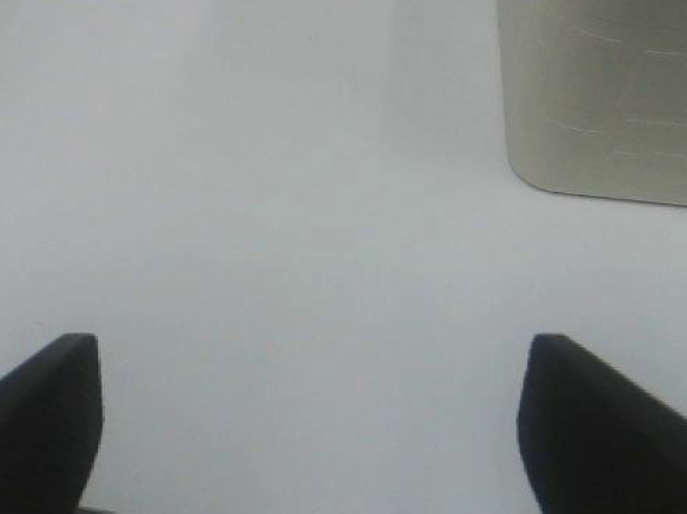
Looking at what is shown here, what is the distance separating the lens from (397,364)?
39.3 cm

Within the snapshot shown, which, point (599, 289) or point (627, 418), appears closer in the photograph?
point (627, 418)

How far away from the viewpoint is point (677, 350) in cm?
40.6

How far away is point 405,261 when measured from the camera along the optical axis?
0.433m

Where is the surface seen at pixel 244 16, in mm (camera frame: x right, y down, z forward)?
(-82, -201, 570)

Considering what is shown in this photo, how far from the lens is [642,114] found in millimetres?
402

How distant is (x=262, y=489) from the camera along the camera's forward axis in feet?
1.152

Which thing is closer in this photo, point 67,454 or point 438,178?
point 67,454

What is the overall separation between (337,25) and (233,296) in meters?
0.271

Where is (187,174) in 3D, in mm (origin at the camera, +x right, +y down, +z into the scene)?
(-105, -56, 466)

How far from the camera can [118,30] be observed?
553 millimetres

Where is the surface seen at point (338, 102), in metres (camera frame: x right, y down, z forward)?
(-0.004, -0.115, 0.514)

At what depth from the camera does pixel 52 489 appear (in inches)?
4.00

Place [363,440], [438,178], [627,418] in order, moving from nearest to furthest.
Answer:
[627,418] < [363,440] < [438,178]

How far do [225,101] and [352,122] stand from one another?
0.316ft

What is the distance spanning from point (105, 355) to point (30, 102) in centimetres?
22.4

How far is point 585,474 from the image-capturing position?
4.11 inches

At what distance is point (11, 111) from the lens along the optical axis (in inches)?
19.46

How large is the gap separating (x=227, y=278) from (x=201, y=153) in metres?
0.107

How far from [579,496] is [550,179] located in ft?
1.233

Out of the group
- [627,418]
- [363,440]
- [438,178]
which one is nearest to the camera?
[627,418]

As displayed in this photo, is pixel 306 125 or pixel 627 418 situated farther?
pixel 306 125

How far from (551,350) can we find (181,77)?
1.517 ft
